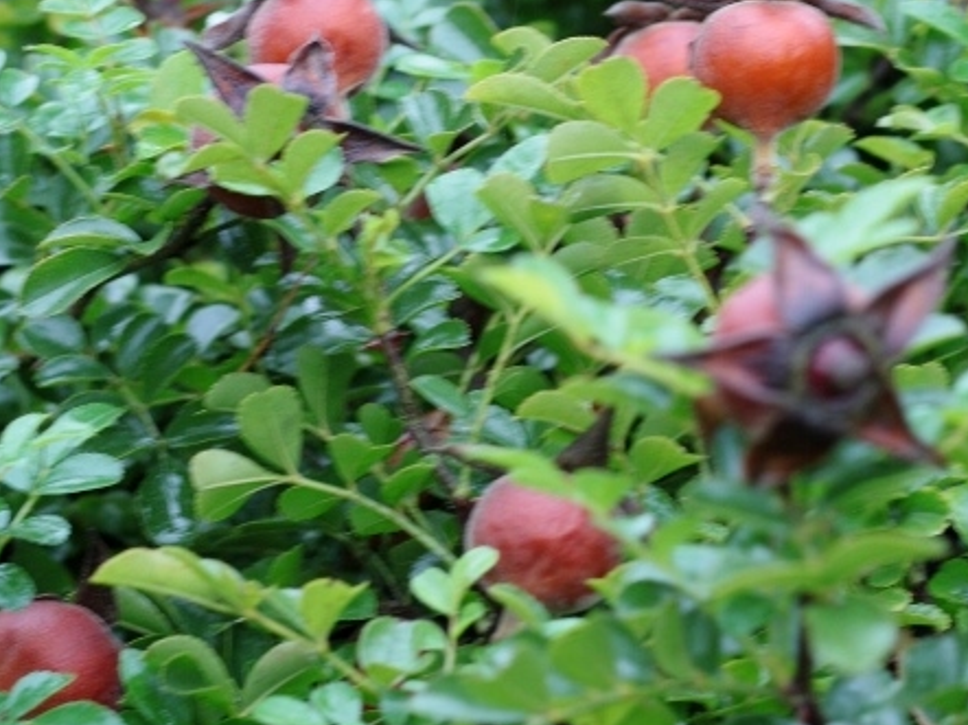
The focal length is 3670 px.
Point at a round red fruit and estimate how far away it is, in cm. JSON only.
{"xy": [539, 542], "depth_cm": 56.7}
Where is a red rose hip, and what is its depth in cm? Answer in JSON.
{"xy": [767, 62], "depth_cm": 58.9}
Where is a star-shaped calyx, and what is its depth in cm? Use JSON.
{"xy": [815, 358], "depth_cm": 48.5}
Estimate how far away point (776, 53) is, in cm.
58.9
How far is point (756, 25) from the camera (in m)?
0.589
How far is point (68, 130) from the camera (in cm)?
63.6
